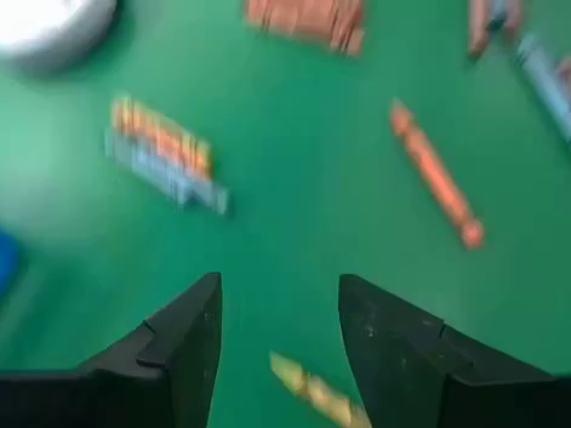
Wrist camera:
Ignoring sideways offset, the yellow crayon near (313, 391) is ahead of the fingertips along the tool axis by 5.8 centimetres.
Depth aside, aligning with the yellow crayon near (313, 391) needs a move of 2.3 centimetres to the right and 9.1 centimetres down.
